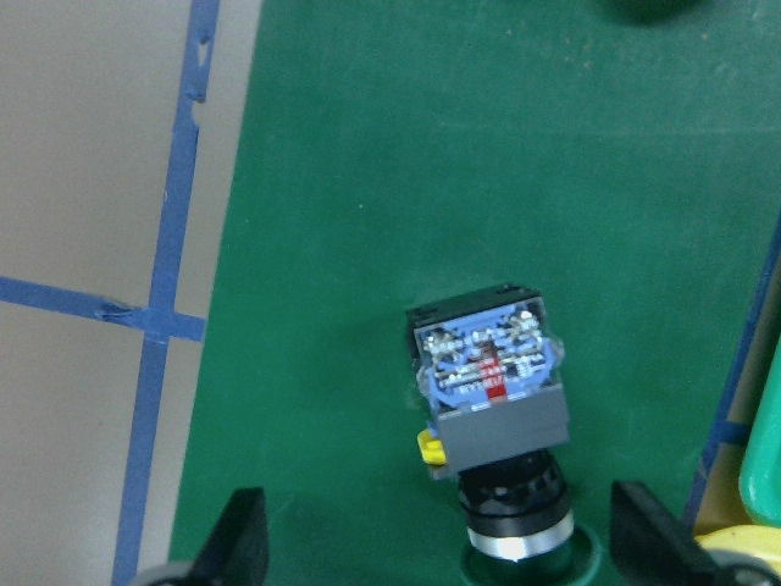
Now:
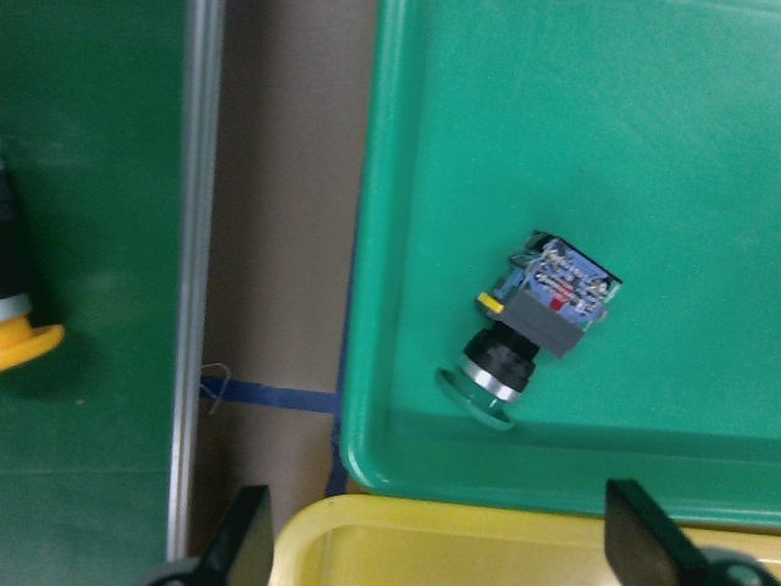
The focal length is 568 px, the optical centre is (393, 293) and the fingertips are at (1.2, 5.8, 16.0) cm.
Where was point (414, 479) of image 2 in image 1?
out of view
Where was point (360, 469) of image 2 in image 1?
[762, 503]
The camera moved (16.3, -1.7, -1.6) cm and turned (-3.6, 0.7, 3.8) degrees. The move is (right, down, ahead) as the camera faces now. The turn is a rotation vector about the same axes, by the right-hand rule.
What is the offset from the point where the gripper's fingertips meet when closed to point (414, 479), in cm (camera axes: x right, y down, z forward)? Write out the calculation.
In image 1: out of view, so can't triangulate
Estimated depth ≈ 24.1 cm
Right of the camera = (x - centre x) × depth / focal length = (414 - 393) × 24.1 / 568 = 0.9 cm
Down from the camera = (y - centre y) × depth / focal length = (479 - 293) × 24.1 / 568 = 7.9 cm
Offset = (right, down, depth) - fingertips = (0.9, 7.9, 24.1) - (1.2, 5.8, 16.0) = (-0.3, 2.1, 8.1) cm
Between the fingers? no
